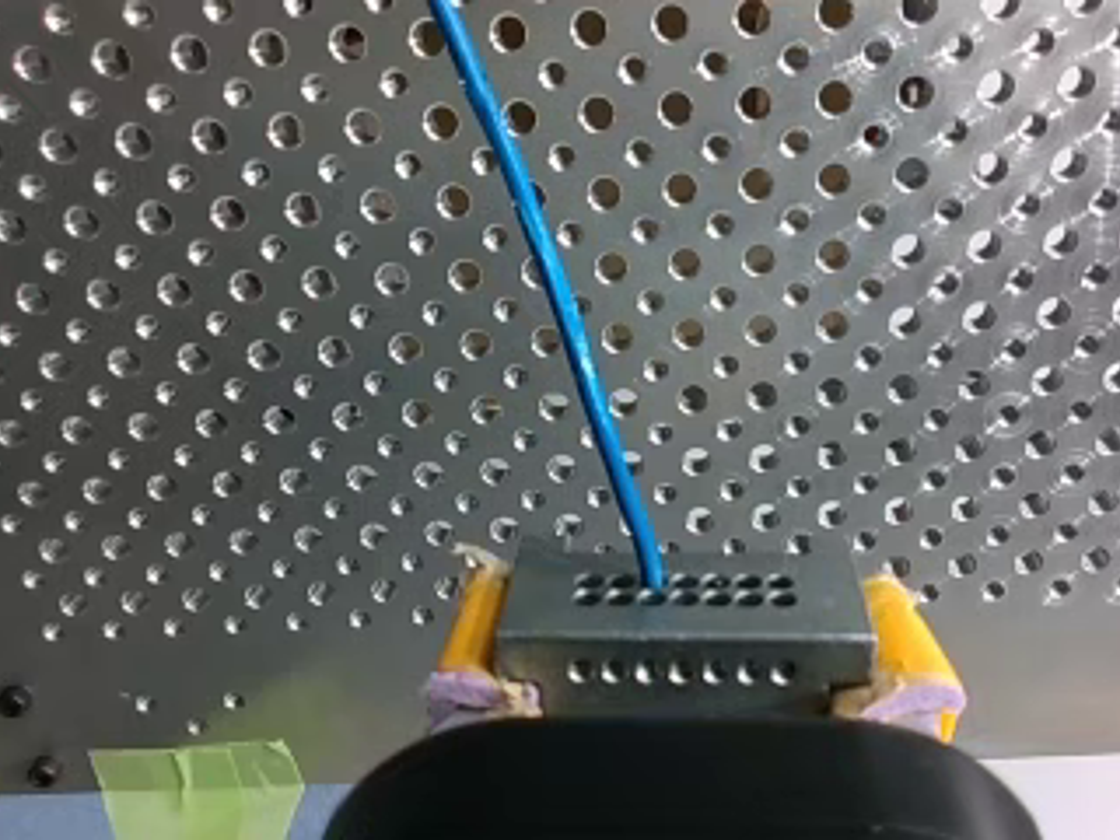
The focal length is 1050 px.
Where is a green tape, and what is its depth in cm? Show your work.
Pixel: (197, 792)
Endpoints: (106, 791), (299, 791)
Size in the image = 299 - 106 = 193 px
True size ≈ 6.8 cm
Depth = focal length * true size / size in the image = 1050 * 6.8 / 193 = 37.0 cm
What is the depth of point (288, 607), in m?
0.335
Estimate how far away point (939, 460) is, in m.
0.310
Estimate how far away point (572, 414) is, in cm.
30.4
